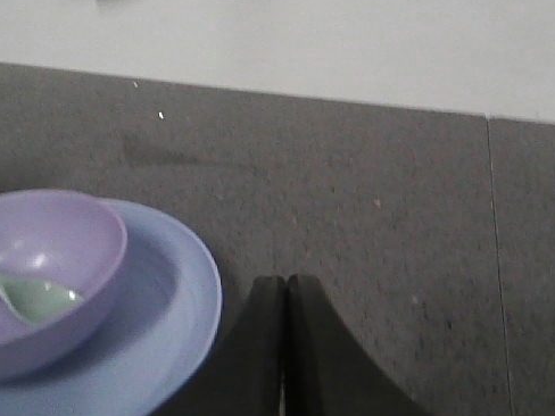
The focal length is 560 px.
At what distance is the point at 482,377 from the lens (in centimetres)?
31.8

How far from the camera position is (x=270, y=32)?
588 mm

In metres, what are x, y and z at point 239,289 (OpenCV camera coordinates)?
(-0.025, 0.054, 0.376)

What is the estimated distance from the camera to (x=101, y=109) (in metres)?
0.595

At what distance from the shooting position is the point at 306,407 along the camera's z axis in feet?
0.249

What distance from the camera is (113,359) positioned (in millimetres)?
325

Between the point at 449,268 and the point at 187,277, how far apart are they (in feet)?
0.585

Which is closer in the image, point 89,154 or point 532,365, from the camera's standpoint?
point 532,365

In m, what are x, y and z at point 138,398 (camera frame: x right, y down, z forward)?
(-0.071, 0.097, 0.297)

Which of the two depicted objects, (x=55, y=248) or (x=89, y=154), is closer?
(x=55, y=248)

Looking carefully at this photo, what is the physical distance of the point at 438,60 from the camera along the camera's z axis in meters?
0.558

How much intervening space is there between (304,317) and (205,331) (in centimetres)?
22.6

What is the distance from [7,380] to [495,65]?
48.6 cm

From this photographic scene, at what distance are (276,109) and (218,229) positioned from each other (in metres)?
0.208

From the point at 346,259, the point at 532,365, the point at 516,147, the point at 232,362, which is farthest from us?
the point at 516,147

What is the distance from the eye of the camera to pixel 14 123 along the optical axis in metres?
0.574

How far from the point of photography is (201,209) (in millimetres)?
449

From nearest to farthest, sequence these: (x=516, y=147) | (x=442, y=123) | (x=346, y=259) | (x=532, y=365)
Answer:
(x=532, y=365) → (x=346, y=259) → (x=516, y=147) → (x=442, y=123)

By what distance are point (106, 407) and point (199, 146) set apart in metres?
0.284

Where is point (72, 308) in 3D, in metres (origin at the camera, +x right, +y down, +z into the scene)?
(-0.101, 0.049, 0.284)

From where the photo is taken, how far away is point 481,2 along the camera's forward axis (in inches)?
20.26

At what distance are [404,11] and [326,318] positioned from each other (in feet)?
1.648

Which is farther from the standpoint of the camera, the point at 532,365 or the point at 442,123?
the point at 442,123
